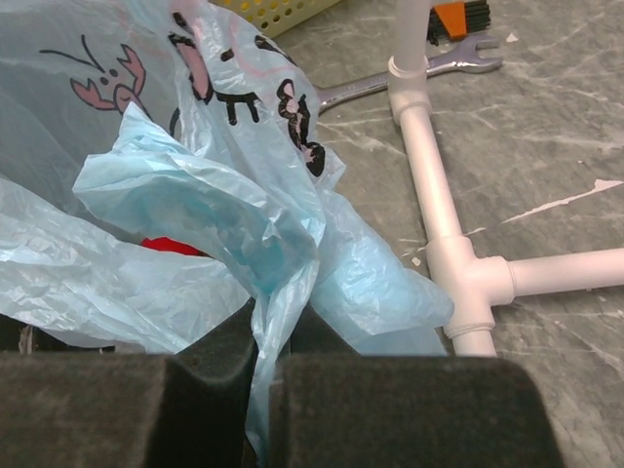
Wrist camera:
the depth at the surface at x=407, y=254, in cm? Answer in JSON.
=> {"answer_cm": 34.0}
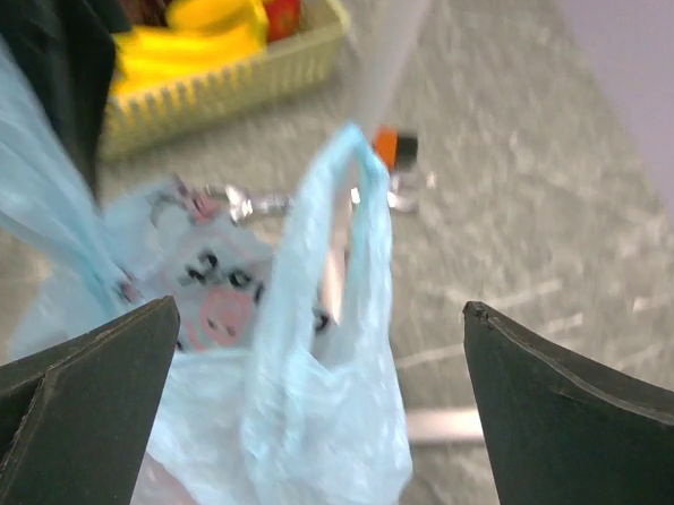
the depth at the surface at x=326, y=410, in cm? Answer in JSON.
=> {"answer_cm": 21.5}
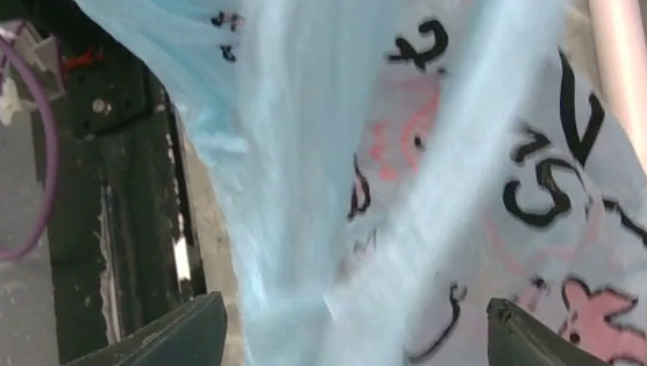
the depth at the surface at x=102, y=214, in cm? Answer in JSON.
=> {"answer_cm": 45.0}
